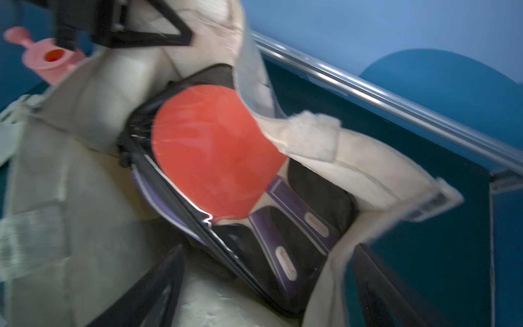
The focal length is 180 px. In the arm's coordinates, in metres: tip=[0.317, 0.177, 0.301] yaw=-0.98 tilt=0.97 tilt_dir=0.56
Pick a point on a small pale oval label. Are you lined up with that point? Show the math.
Small pale oval label: pixel (317, 225)
Where the gripper would land if lowered vertically: (256, 262)
Gap right in the image ≈ 0.072 m
Gap up in the image ≈ 0.037 m
Image right, in the arm's axes = (cos(yaw), sin(yaw)) = (cos(-0.98), sin(-0.98)) = (0.557, -0.830)
Image up, in the arm's axes = (-sin(yaw), cos(yaw)) = (0.830, 0.557)
Move = gap right × image right + gap up × image up = 0.072 × (0.557, -0.830) + 0.037 × (0.830, 0.557) = (0.071, -0.039) m
New position = tip + move = (0.317, 0.177) + (0.071, -0.039) = (0.388, 0.138) m
Length of the move = √(0.071² + (-0.039)²) = 0.081 m
Lined up (within 0.02 m)? 0.081 ≥ 0.02, so no
